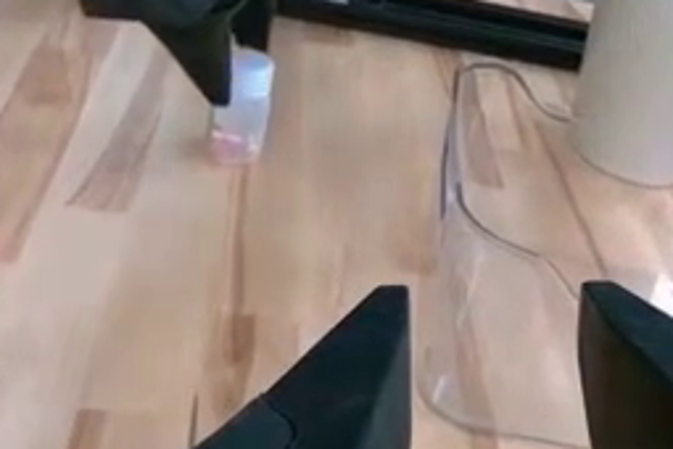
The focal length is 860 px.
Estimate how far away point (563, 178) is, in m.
0.589
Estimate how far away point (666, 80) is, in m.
0.560
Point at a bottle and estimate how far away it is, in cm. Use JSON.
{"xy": [244, 112], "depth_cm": 50.3}
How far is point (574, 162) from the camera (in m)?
0.614
